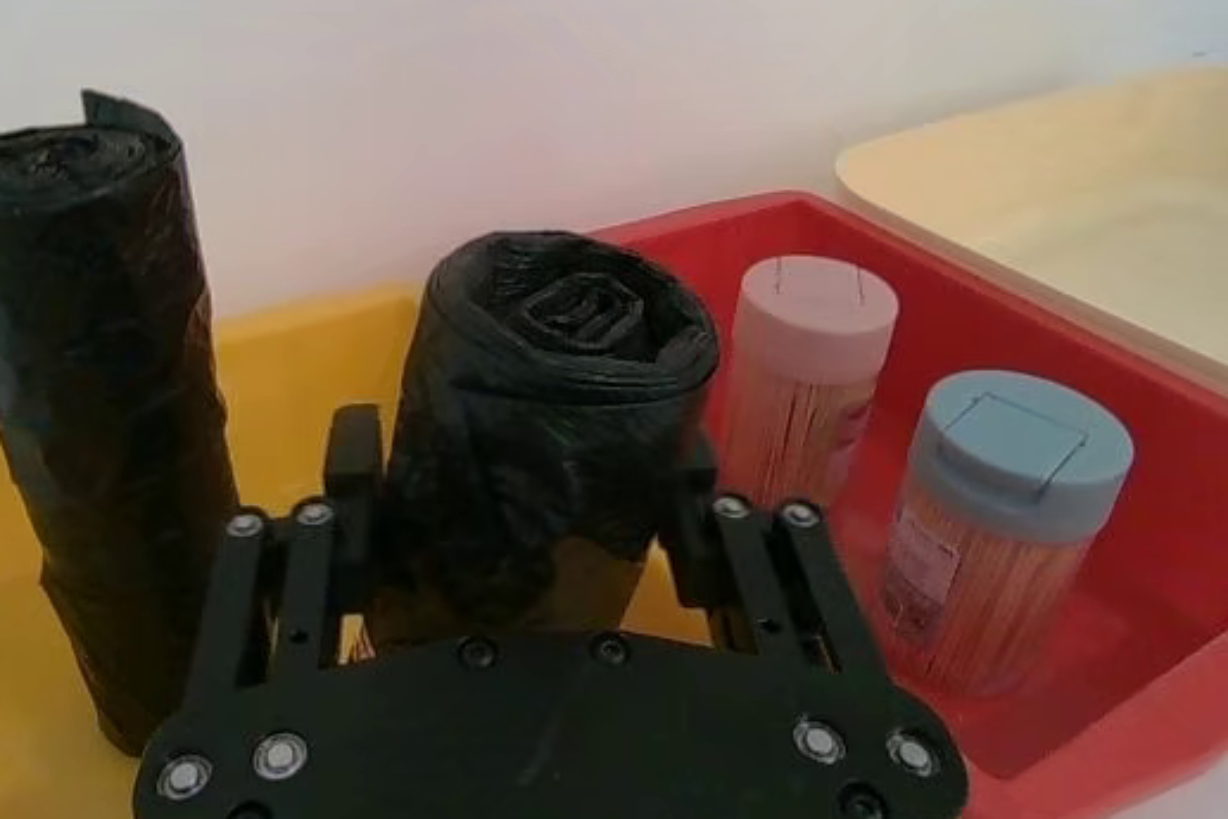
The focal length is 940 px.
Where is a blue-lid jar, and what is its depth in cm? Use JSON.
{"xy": [1005, 521], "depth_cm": 23.3}
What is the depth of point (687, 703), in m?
0.108
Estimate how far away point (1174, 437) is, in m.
0.281
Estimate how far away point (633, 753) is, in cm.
10.1
